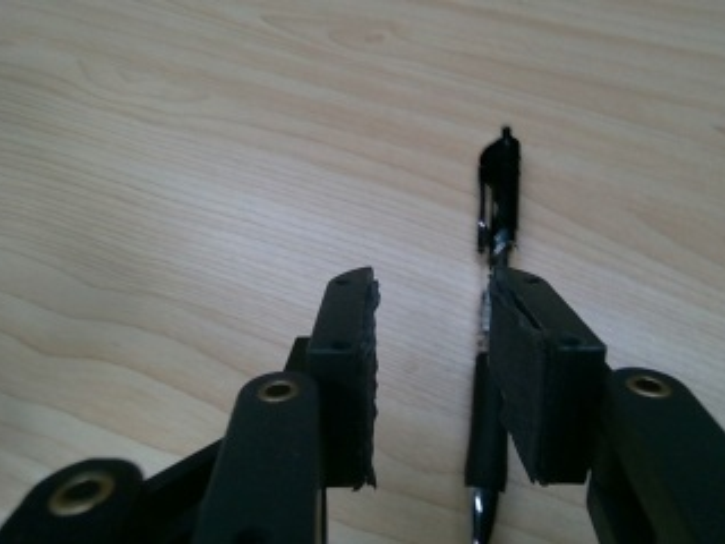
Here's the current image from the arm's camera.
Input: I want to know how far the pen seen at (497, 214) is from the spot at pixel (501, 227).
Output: 0.6 cm
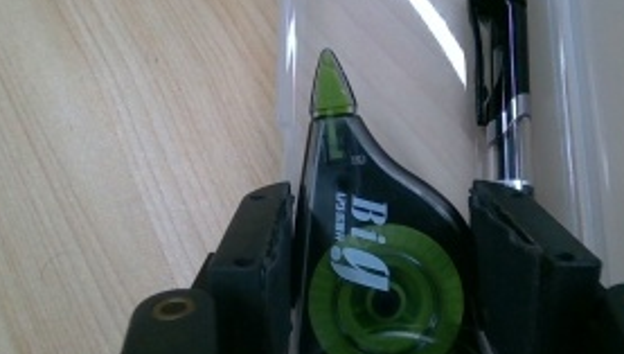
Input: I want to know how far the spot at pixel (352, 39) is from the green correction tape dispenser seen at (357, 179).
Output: 6.9 cm
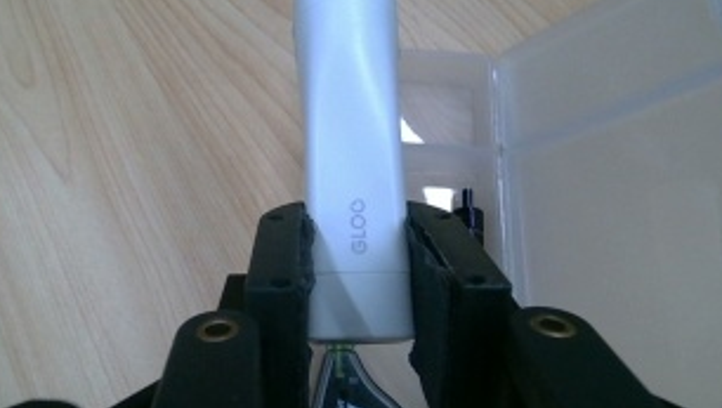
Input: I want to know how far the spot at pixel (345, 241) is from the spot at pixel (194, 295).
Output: 10.8 cm
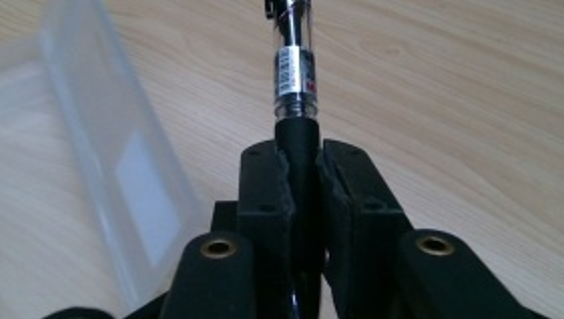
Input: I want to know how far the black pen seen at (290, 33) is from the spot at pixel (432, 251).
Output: 6.5 cm
